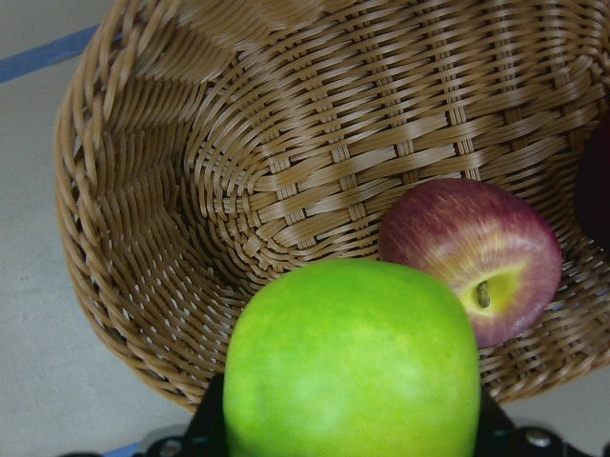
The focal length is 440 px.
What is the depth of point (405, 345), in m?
0.11
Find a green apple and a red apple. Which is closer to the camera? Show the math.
Green apple: pixel (353, 357), depth ≈ 10.8 cm
Red apple: pixel (462, 230), depth ≈ 19.1 cm
Comparison: 10.8 < 19.1
Answer: green apple
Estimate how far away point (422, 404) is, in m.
0.11
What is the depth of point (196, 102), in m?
0.22
